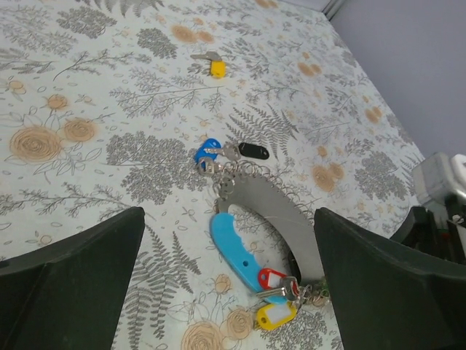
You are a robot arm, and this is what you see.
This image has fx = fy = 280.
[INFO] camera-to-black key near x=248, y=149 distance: 15.0 inches
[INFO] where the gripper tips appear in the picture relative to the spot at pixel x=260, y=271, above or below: Above
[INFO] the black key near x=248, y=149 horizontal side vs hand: Right
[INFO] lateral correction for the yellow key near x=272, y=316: Right
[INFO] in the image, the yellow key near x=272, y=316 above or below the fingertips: Below
